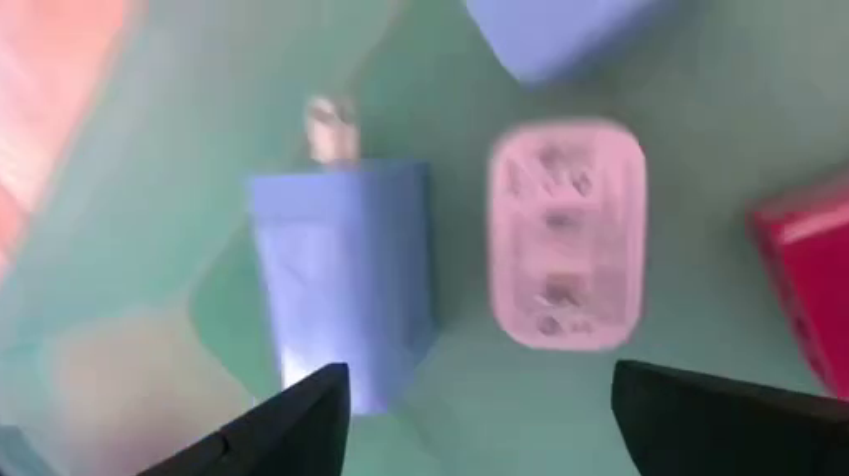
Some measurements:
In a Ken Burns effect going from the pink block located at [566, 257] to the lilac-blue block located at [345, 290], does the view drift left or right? left
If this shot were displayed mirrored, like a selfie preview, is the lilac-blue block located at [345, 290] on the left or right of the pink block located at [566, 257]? right
